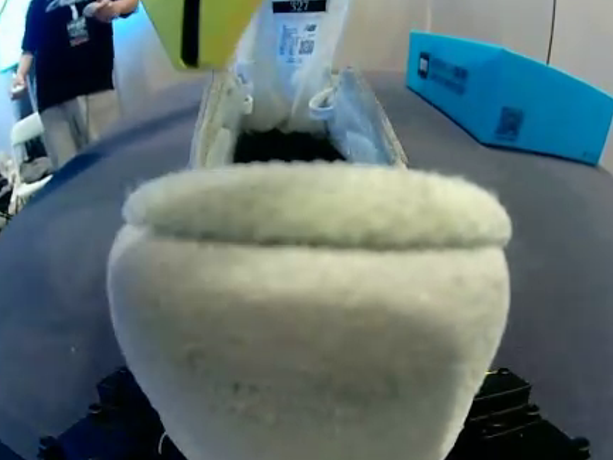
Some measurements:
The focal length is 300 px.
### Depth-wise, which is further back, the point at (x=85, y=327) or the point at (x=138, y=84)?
the point at (x=138, y=84)

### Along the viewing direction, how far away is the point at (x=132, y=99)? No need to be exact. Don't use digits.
one thousand six hundred ninety-seven millimetres

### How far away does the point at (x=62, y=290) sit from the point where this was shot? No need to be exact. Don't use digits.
one hundred sixty-five millimetres

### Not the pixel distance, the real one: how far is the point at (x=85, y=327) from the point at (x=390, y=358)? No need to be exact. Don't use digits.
one hundred eighty-nine millimetres

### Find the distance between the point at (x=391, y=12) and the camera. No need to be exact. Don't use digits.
one thousand two hundred ninety-two millimetres

